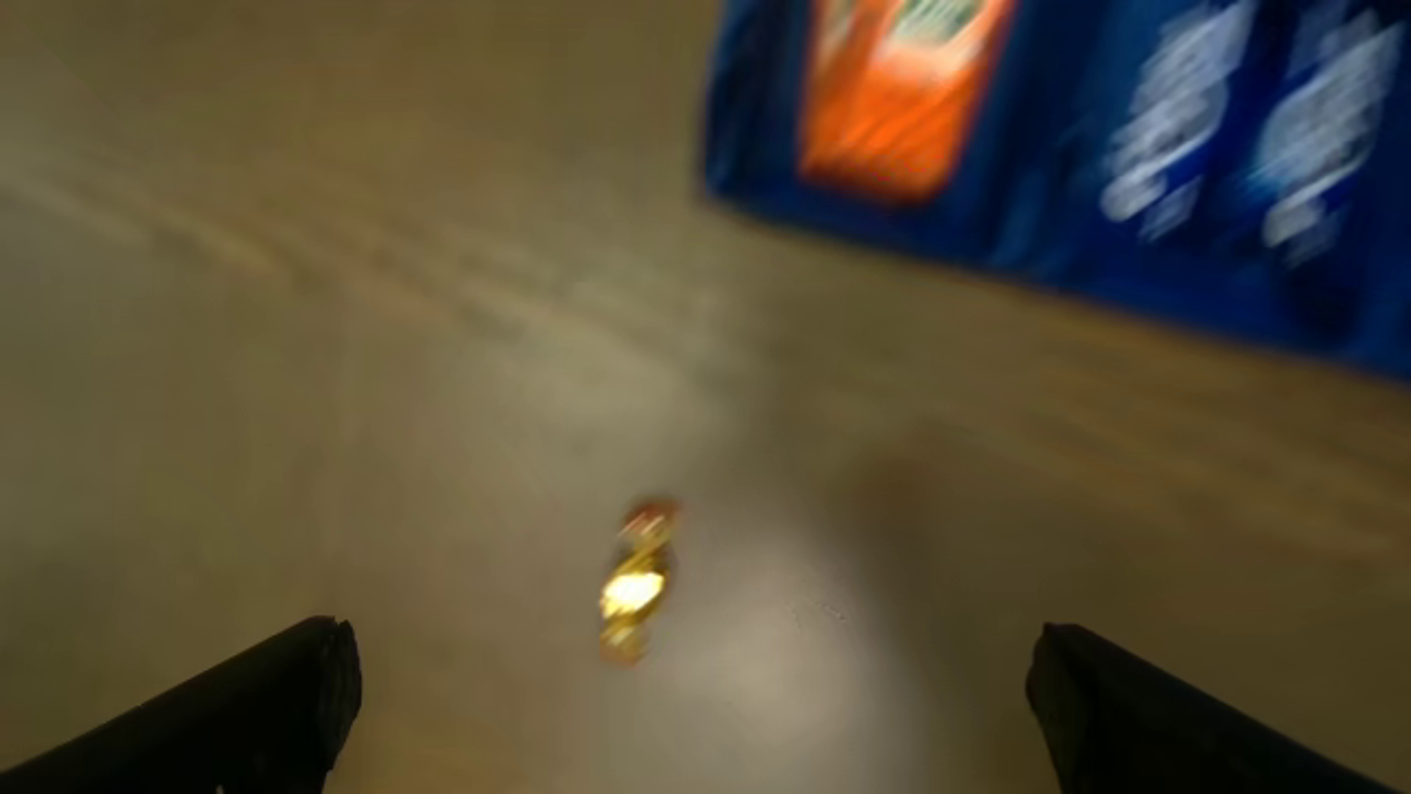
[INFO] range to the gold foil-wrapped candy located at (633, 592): 10 in
